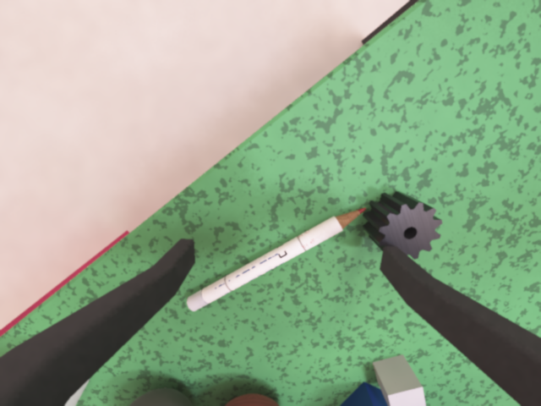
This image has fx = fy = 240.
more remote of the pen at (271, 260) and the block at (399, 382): block
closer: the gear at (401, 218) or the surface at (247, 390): gear at (401, 218)
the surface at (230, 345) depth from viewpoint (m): 0.172
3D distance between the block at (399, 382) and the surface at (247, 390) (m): 0.112
